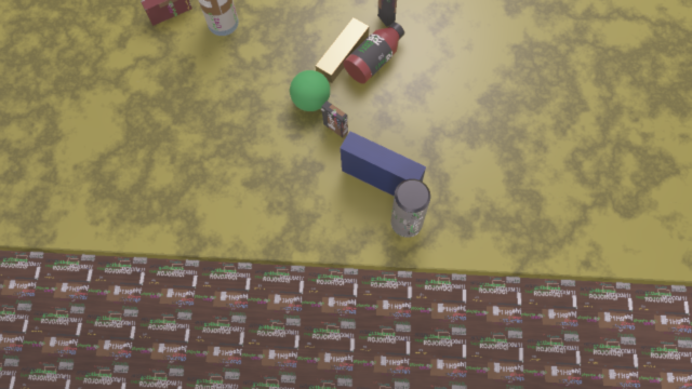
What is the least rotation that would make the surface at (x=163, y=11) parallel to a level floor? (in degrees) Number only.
90

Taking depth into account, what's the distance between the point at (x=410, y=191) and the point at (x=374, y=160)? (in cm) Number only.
9.3

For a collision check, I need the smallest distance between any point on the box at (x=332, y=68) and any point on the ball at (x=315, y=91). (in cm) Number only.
1.4

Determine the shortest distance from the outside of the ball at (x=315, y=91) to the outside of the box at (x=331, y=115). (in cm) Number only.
1.3

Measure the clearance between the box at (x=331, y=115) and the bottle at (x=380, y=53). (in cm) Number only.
8.8

